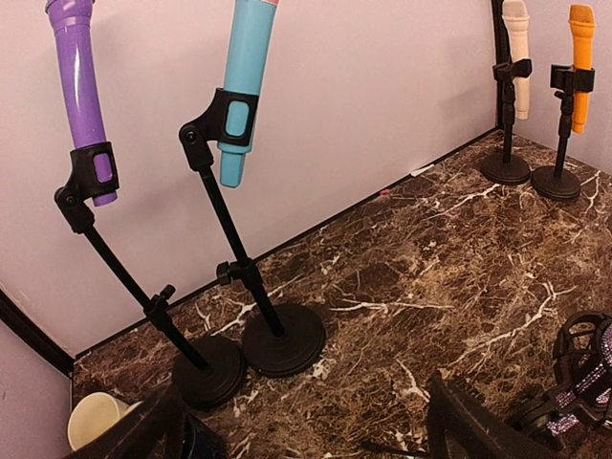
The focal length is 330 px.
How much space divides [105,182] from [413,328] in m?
0.384

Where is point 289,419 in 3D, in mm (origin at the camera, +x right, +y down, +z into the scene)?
(-10, 219, 339)

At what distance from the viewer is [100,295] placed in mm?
495

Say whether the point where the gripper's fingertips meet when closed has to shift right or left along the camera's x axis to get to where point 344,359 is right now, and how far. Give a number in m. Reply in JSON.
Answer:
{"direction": "right", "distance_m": 0.055}

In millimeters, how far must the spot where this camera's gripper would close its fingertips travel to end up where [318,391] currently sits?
300

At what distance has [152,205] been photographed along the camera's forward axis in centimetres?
46.8

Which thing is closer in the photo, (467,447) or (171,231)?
(467,447)

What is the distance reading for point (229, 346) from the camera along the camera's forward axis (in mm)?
424

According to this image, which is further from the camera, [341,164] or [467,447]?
[341,164]

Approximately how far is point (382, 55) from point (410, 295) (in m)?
0.412

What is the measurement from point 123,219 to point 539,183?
2.399ft

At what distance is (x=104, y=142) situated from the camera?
25.3 cm

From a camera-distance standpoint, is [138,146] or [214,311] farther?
[214,311]

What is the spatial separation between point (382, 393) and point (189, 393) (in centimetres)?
24.3

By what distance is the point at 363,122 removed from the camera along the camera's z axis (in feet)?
1.868

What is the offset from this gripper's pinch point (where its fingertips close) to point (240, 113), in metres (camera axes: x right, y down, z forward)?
(-0.050, -0.150, 0.162)

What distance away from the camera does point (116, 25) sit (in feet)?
1.060

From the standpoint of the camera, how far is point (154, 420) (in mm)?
72

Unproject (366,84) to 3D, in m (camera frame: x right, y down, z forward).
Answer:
(0.121, -0.259, 0.534)

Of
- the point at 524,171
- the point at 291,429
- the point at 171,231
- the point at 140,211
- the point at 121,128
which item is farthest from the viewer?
the point at 524,171

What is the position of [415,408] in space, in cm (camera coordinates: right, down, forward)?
(12.9, 19.5, 30.9)

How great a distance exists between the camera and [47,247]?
1.361 feet

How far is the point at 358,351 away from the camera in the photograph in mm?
388

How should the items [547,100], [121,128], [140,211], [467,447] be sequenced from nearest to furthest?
[467,447]
[121,128]
[140,211]
[547,100]

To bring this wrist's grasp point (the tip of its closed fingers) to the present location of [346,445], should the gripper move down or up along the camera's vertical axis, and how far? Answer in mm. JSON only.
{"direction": "down", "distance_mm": 176}

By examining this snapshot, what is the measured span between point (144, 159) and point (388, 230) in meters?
0.404

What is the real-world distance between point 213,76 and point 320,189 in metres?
0.279
